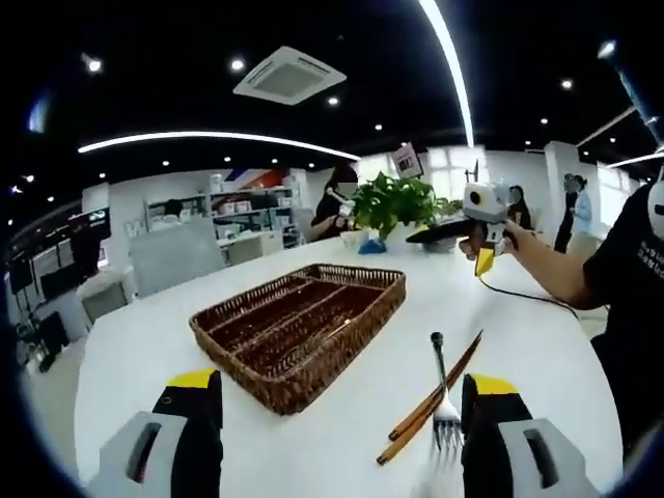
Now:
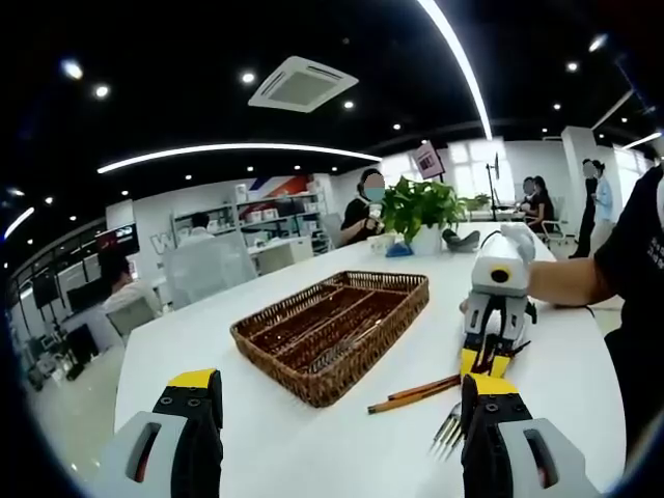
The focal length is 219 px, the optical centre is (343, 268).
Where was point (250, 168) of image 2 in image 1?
[227, 158]
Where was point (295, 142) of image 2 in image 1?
[275, 135]
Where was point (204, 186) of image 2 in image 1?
[180, 173]
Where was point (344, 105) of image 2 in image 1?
[329, 101]
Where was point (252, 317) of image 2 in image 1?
[213, 309]
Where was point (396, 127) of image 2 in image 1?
[378, 127]
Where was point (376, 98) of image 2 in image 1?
[361, 96]
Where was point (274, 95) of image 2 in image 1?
[260, 85]
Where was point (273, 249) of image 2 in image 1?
[243, 242]
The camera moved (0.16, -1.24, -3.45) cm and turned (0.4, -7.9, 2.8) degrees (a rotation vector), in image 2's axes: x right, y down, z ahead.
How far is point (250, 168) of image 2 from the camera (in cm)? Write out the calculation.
Same point in image 1: (227, 158)
Lens distortion: too large to triangulate
Depth by eye ≈ 448.6 cm
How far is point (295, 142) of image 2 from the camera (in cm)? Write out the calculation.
Same point in image 1: (275, 135)
Lens distortion: too large to triangulate
Depth by eye ≈ 375.6 cm
